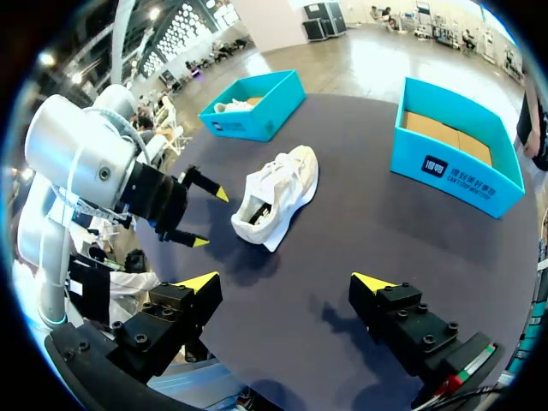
The shoe @ [284, 186] measures 13cm across.
The teal box @ [280, 89] appears at a camera distance of 54cm.
In camera coordinates, the shoe @ [284, 186] has a depth of 37cm.
